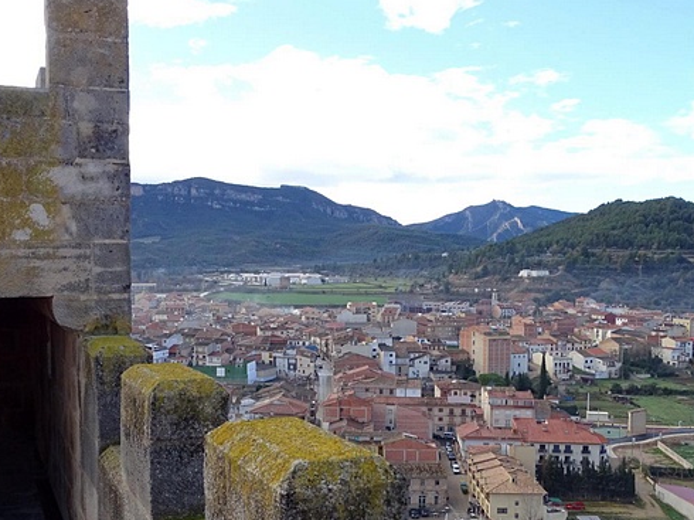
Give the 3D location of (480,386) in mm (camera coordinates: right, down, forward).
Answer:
(10390, 9880, 66029)

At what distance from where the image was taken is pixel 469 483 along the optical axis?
47.8m

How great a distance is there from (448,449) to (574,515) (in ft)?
33.9

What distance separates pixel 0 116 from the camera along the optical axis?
4.41 m

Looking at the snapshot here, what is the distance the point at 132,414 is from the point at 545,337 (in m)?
78.1

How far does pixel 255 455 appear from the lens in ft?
6.44

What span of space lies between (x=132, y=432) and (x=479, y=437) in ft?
165

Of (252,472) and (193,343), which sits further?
(193,343)

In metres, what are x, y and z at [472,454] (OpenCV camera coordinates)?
(7.29, 11.34, 49.07)

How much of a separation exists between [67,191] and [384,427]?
51133mm

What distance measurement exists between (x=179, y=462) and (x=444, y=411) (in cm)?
5711

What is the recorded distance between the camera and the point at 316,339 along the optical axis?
79520 mm

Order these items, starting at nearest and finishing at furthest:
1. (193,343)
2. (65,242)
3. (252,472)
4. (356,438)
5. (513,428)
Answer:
(252,472)
(65,242)
(356,438)
(513,428)
(193,343)

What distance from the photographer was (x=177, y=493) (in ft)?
10.0

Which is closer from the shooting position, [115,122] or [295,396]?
[115,122]

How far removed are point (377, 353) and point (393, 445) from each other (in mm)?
27568

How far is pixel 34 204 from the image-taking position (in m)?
4.50

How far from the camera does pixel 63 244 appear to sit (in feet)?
15.1

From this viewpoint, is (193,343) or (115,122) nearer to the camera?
(115,122)

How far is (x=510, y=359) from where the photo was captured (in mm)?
73595

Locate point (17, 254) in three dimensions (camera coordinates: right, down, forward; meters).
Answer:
(-1.81, -0.03, 4.49)

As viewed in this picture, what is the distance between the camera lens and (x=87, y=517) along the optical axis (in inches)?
179

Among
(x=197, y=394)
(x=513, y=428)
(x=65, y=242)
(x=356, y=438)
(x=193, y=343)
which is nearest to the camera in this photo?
(x=197, y=394)
